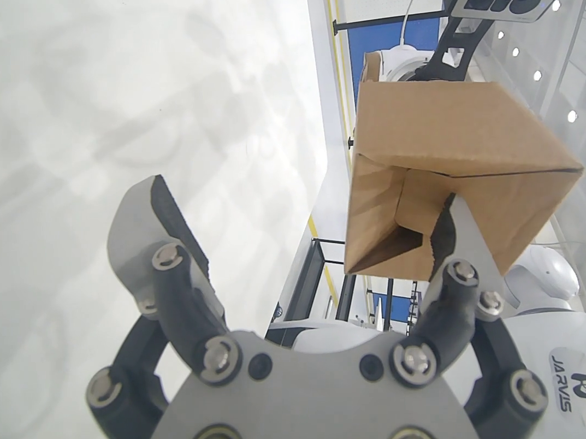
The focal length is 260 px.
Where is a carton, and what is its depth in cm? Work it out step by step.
Location: (455, 146)
Edges: (352, 162), (575, 184)
Size in the image = √((575 − 352)² + (184 − 162)²) = 224 px
Physical size ≈ 8.4 cm
Distance from the camera = focal length × physical size ÷ size in the image = 260 × 8.4 ÷ 224 = 9.8 cm
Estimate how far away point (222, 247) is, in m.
0.315
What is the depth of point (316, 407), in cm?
5.2
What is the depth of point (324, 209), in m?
2.812
